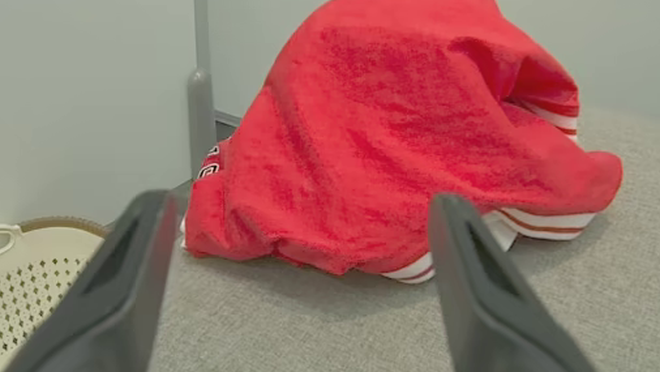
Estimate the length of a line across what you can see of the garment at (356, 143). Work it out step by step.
Actual size ≈ 21.9 cm
Opposite edges: (192, 192), (571, 80)
Size in pixels = √((571 − 192)² + (192 − 80)²) = 395 px
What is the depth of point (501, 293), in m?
0.09
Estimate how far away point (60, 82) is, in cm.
72.0
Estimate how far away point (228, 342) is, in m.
0.29
